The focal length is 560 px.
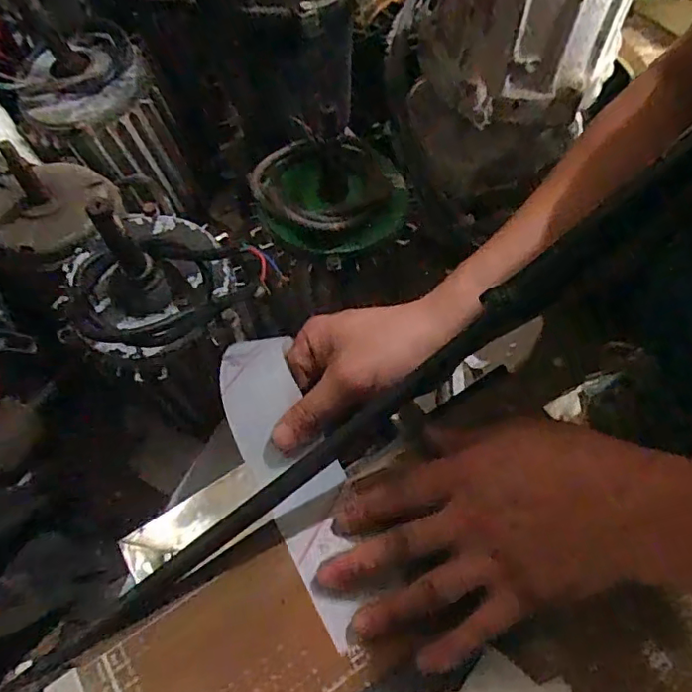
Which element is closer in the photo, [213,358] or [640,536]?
[640,536]

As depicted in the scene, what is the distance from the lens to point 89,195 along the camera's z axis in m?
0.52

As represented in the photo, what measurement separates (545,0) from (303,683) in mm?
485

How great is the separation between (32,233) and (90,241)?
0.05 metres

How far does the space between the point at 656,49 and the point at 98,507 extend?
2.351ft

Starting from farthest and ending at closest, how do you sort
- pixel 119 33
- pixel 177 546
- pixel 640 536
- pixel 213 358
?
pixel 119 33 > pixel 213 358 > pixel 177 546 > pixel 640 536

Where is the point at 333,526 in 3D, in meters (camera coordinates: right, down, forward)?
(-0.007, 0.107, 0.335)

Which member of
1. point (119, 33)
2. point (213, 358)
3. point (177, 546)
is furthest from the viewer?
point (119, 33)

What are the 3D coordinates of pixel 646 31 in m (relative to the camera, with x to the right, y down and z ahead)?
(0.311, -0.326, 0.565)

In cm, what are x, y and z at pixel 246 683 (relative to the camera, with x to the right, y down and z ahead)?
(-5.3, 17.8, 30.2)

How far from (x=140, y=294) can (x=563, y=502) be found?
0.32 m

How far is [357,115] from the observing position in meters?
0.64

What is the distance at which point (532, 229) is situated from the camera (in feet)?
1.12

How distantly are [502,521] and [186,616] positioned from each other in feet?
0.60

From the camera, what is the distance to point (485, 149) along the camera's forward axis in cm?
53.3

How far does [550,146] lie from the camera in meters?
0.54

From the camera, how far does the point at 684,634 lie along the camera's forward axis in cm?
30.6

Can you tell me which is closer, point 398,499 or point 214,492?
point 398,499

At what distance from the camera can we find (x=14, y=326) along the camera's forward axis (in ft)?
1.59

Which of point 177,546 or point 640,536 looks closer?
point 640,536

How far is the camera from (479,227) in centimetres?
64.0

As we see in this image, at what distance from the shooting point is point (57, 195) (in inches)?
19.79
